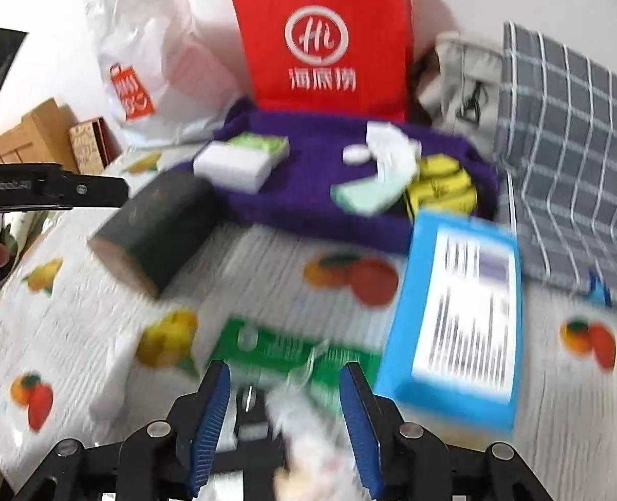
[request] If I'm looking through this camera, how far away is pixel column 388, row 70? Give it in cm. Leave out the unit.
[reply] 35.7
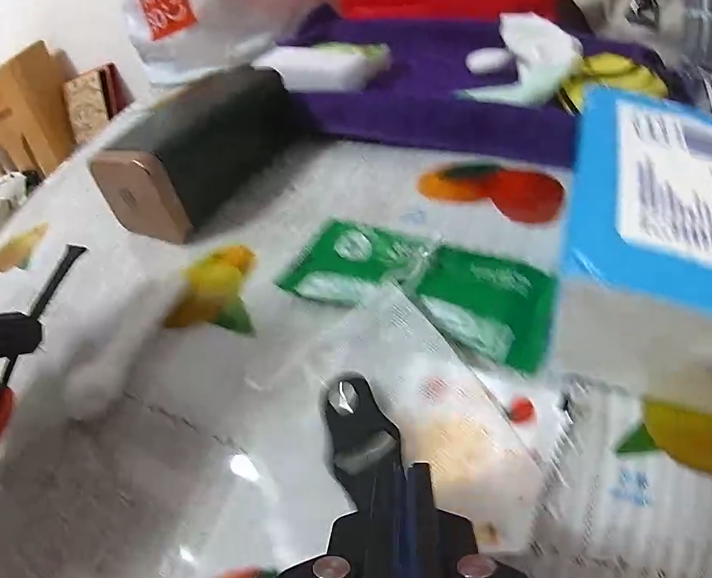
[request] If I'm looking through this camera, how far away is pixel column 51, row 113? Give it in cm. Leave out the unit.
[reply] 79.4
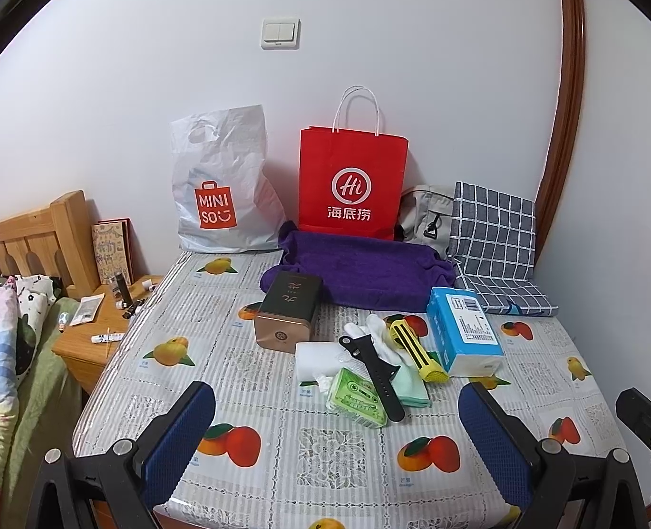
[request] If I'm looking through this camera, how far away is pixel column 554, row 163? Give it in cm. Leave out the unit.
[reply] 63.5
